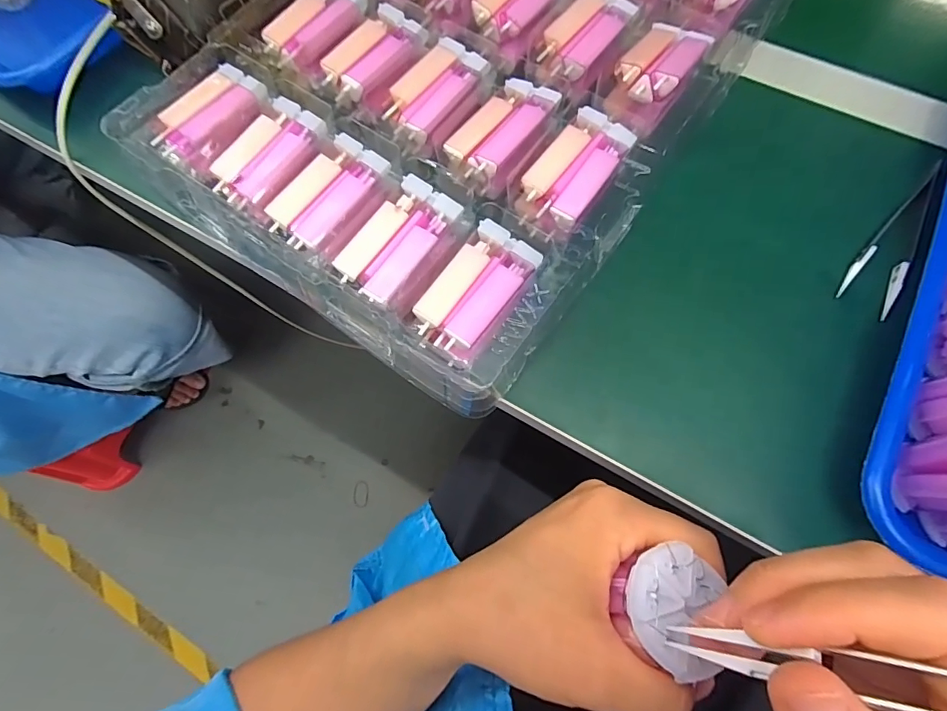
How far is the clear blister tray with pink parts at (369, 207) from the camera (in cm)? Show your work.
Edge pixels: (124, 100), (522, 373)
Actual span: about 28.6 cm
Span in the image = sqrt((522 - 124)^2 + (373 - 100)^2) = 483 px
Focal length: about 460 px
Distance from the camera = focal length * actual span / span in the image = 460 * 28.6 / 483 = 27.2 cm
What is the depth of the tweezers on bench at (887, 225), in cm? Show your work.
Edge pixels: (941, 160), (835, 294)
Actual span: about 10.4 cm
Span in the image = sqrt((941 - 835)^2 + (294 - 160)^2) = 171 px
Distance from the camera = focal length * actual span / span in the image = 460 * 10.4 / 171 = 28.0 cm
